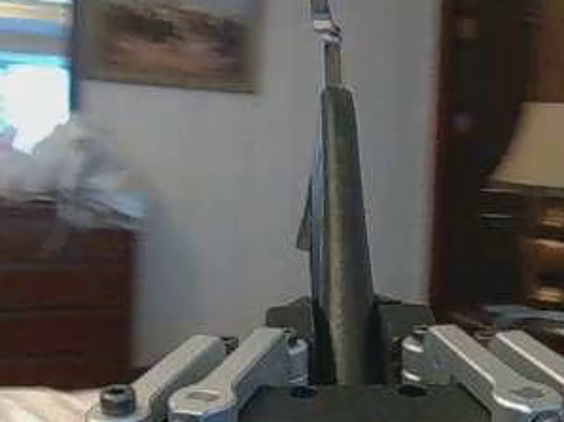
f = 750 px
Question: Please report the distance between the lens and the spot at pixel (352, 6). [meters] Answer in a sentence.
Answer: The z-distance from the camera to the spot at pixel (352, 6) is 3.68 m.

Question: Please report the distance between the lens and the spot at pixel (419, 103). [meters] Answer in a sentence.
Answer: The z-distance from the camera to the spot at pixel (419, 103) is 3.85 m.

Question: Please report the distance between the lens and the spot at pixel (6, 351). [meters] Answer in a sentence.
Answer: The z-distance from the camera to the spot at pixel (6, 351) is 2.83 m.

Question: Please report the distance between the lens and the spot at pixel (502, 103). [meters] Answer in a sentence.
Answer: The z-distance from the camera to the spot at pixel (502, 103) is 3.59 m.

